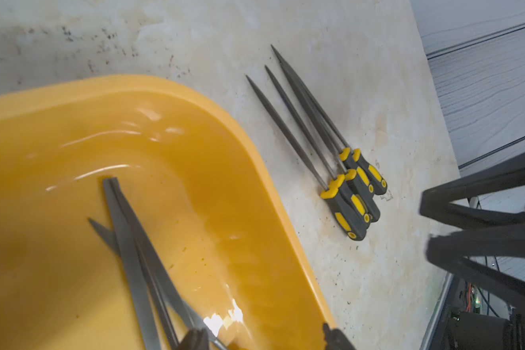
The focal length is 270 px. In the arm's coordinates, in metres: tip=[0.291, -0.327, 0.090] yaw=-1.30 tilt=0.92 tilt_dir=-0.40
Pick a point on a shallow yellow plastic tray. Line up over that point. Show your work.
Shallow yellow plastic tray: at (3, 322)
Going straight down, the gripper lands at: (178, 300)
Gap right in the image ≈ -0.071 m
Gap up in the image ≈ 0.001 m
Image right, in the arm's axes = (cos(yaw), sin(yaw)) = (cos(-1.30), sin(-1.30)) = (0.267, -0.964)
Image up, in the arm's axes = (-sin(yaw), cos(yaw)) = (0.964, 0.267)
Move = gap right · image right + gap up · image up = -0.071 · (0.267, -0.964) + 0.001 · (0.964, 0.267) = (-0.018, 0.069) m
New position = tip + move = (0.291, -0.327) + (-0.018, 0.069) = (0.273, -0.258) m
Distance to move = √((-0.018)² + 0.069²) = 0.071 m
Lined up already (within 0.02 m)? 0.071 ≥ 0.02, so no
